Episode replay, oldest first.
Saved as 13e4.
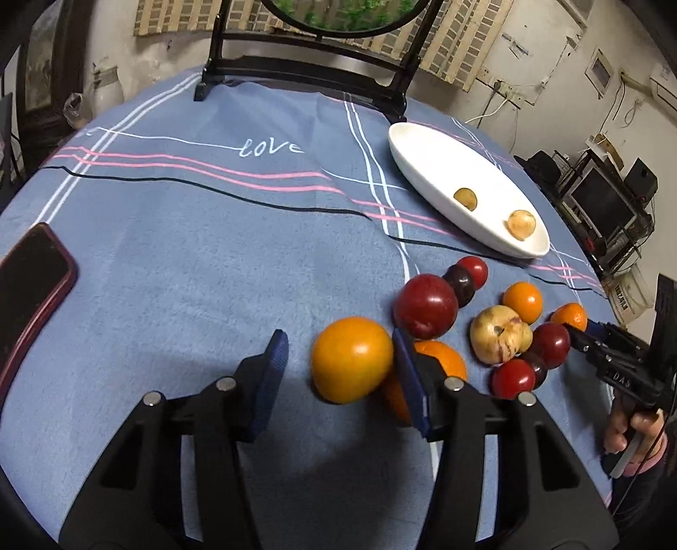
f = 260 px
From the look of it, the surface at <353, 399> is 11 centimeters from the camera.
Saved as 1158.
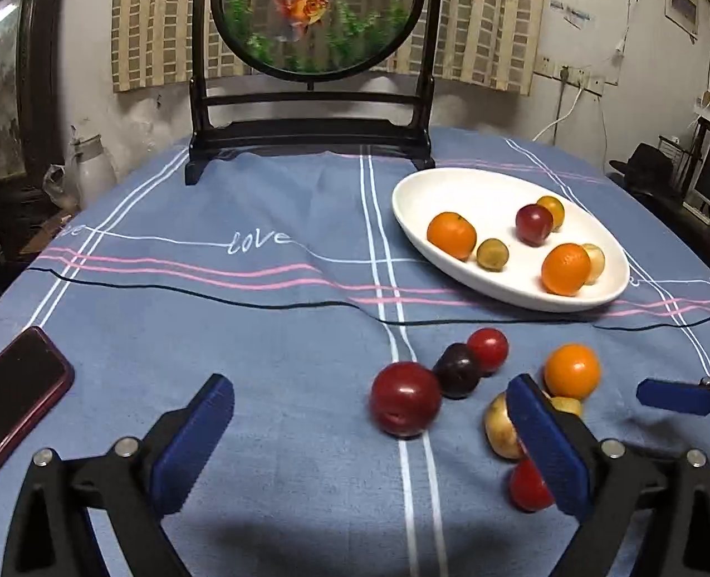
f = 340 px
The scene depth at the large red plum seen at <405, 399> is 16 centimeters.
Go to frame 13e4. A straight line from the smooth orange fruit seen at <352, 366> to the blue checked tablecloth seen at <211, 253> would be 11 centimeters long.
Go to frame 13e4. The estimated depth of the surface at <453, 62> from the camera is 72 centimeters.
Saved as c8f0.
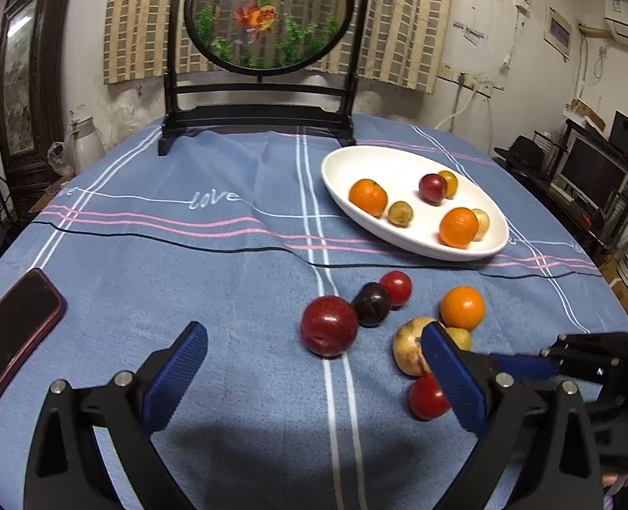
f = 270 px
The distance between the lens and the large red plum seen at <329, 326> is 16 centimeters.
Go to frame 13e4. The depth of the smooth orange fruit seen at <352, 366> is 10 centimeters.
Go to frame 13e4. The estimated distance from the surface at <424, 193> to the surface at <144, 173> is 25 centimeters.
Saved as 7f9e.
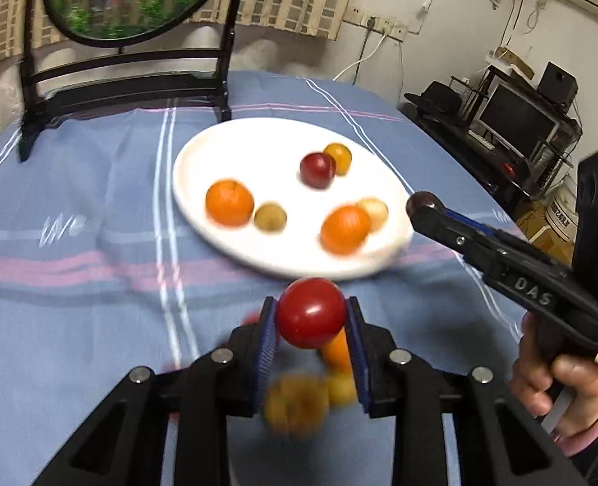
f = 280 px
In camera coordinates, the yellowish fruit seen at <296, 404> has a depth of 14 centimeters.
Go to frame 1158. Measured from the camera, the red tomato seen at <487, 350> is 20 centimeters away.
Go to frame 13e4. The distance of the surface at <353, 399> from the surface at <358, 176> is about 21 centimeters.
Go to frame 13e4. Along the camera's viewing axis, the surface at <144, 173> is 16 centimeters out.
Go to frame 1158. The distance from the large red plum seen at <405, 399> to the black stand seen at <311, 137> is 44 centimeters.
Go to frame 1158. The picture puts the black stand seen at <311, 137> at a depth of 48 centimeters.
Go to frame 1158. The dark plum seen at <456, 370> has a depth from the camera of 18 centimeters.
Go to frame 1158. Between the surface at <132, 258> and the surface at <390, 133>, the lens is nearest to the surface at <132, 258>.
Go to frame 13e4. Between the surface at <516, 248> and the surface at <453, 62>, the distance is 100 centimeters.
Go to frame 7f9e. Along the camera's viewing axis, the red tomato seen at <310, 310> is 11 centimeters out.
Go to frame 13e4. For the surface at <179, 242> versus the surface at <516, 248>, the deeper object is the surface at <516, 248>.
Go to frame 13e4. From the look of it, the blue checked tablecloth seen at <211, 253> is 15 centimeters from the camera.
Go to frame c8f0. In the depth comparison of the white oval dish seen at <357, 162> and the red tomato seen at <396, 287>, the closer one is the red tomato.
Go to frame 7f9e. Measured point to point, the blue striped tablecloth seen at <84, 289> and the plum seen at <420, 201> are 26 centimeters apart.
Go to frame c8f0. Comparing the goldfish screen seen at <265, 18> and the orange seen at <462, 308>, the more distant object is the goldfish screen.
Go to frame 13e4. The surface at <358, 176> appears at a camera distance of 25 centimeters.
